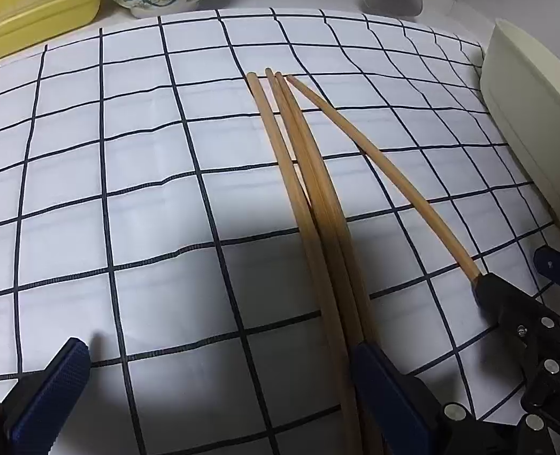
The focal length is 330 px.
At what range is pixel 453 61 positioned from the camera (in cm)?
29.3

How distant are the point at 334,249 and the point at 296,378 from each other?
2.28 inches

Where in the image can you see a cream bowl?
(558, 149)

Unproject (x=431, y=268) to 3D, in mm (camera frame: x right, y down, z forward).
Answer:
(77, 19, 153)

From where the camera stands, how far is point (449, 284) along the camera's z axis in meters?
0.15

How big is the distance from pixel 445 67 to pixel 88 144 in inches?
13.04

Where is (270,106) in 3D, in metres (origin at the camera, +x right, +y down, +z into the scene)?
(-0.004, -0.073, 0.190)

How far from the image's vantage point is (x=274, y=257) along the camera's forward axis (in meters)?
0.14

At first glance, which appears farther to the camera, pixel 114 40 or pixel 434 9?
pixel 434 9

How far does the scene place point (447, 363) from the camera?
0.424ft

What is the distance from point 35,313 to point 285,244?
4.43 inches

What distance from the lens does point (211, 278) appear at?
0.13m

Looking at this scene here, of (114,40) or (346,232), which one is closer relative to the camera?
(346,232)

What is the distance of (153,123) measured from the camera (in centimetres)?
16.7

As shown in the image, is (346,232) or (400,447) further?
(346,232)

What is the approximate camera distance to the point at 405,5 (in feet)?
1.03

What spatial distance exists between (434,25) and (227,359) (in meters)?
0.50

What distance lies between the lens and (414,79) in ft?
0.82
